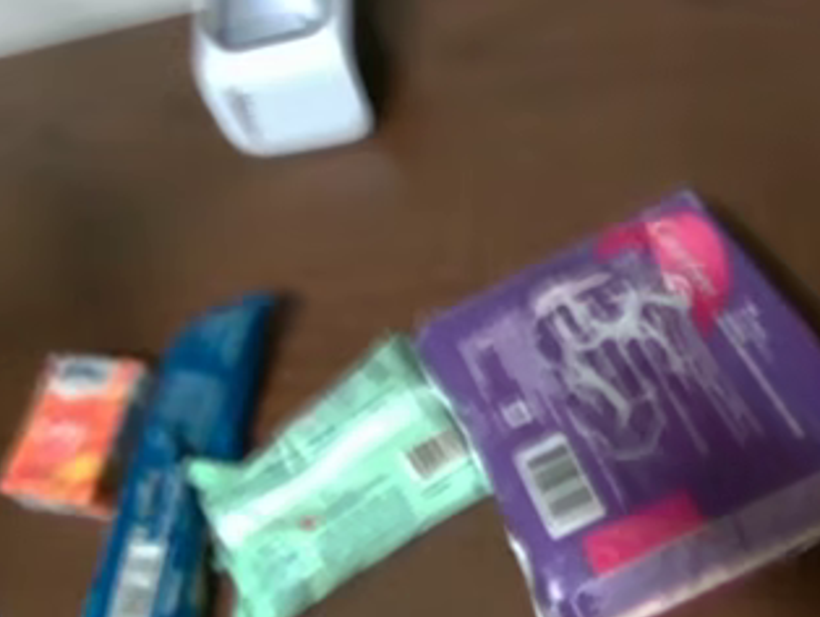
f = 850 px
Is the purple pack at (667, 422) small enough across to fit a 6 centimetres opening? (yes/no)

No

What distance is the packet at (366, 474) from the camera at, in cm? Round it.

~33 centimetres

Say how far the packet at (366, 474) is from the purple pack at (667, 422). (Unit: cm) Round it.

~12 centimetres

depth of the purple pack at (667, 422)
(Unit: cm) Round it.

~27 centimetres

